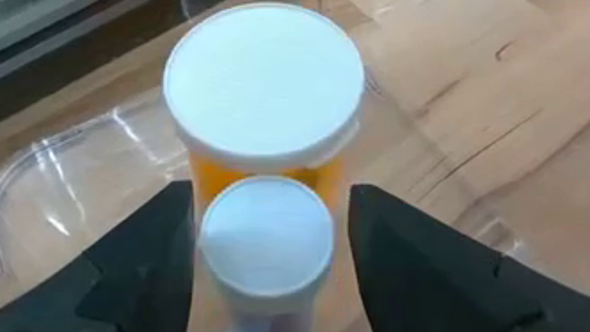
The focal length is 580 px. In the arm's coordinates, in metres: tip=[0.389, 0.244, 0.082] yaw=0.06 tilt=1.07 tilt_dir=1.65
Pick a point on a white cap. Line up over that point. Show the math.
White cap: pixel (265, 98)
Where the gripper would land: (274, 206)
Offset right in the picture ≈ 0.000 m
Offset up in the picture ≈ 0.025 m
Picture right, in the arm's axes = (cos(yaw), sin(yaw)) = (cos(0.06), sin(0.06)) = (0.998, 0.060)
Picture up, in the arm's axes = (-sin(yaw), cos(yaw)) = (-0.060, 0.998)
Move = offset right × picture right + offset up × picture up = 0.000 × (0.998, 0.060) + 0.025 × (-0.060, 0.998) = (-0.002, 0.025) m
New position = tip + move = (0.389, 0.244) + (-0.002, 0.025) = (0.387, 0.269) m
Length of the move = √((-0.002)² + 0.025²) = 0.025 m
Lined up already (within 0.02 m)? 0.025 ≥ 0.02, so no
